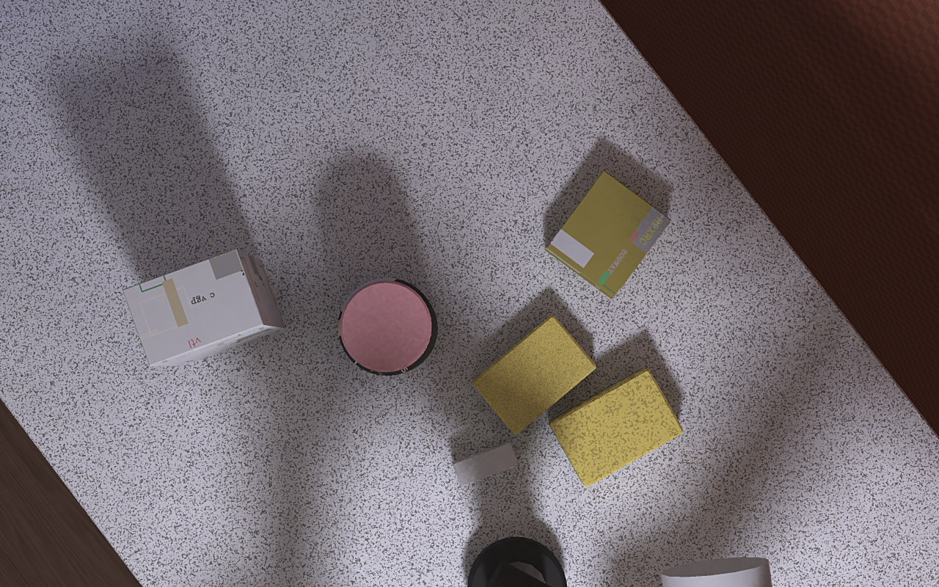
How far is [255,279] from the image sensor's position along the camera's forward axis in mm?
1351

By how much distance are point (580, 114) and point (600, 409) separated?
0.265m

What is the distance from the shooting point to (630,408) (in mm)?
1409

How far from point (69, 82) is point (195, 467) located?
363mm

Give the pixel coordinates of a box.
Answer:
(203, 309)

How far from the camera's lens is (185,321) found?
50.85 inches

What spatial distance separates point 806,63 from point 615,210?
33.2 centimetres

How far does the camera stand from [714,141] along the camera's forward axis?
222.8 cm

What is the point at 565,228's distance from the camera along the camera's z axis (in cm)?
142.4

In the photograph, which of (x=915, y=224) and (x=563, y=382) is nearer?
(x=563, y=382)

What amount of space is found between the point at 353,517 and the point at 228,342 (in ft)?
0.681

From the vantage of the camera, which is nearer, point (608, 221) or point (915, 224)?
point (608, 221)

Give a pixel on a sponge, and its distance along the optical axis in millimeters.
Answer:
(615, 427), 1408 millimeters

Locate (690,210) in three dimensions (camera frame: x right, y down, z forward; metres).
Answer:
(0.198, -0.074, 1.455)

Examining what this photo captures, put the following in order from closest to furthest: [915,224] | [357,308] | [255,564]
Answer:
[357,308]
[255,564]
[915,224]

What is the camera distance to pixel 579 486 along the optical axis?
4.742 feet

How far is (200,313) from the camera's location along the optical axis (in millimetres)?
1292

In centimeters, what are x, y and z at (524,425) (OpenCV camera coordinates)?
(4.8, 11.5, 141.9)

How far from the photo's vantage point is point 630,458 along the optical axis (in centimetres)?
140.7
